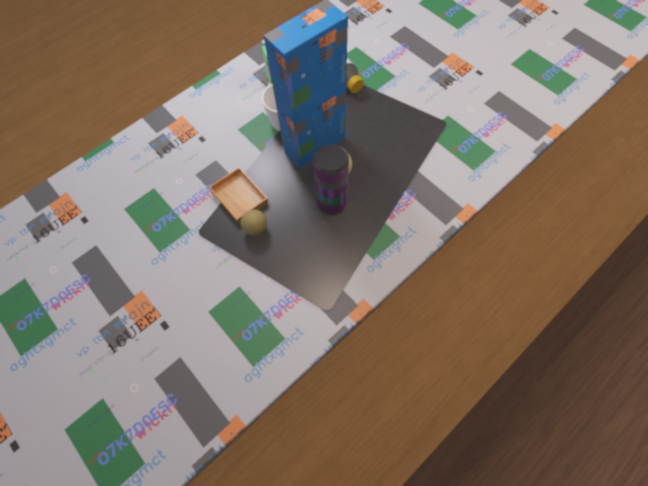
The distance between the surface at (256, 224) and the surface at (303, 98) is 20.8 cm.
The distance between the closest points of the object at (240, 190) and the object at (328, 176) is 8.4 cm.
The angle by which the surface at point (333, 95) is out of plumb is 0°.
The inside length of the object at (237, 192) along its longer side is 8.1 cm.
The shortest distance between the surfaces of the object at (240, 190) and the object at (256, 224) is 0.6 cm.
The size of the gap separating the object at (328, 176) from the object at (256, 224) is 9.0 cm.
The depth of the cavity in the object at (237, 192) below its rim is 1.4 cm.
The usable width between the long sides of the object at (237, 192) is 6.1 cm.
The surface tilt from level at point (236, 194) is 0°.
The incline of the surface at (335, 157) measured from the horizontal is 0°.
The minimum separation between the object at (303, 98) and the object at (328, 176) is 6.5 cm.
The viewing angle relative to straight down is 24°.
